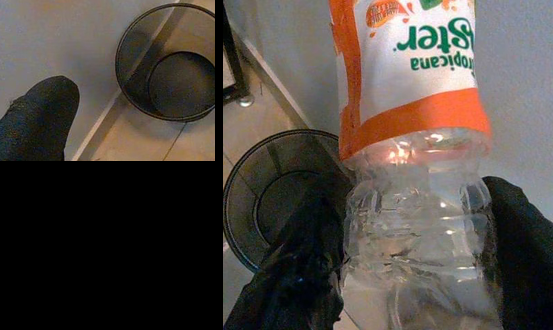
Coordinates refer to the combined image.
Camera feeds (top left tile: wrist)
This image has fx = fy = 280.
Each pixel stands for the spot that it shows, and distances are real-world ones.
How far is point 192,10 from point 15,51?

Around 0.439 m.

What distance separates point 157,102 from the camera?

About 0.777 m.

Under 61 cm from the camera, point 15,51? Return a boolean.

true

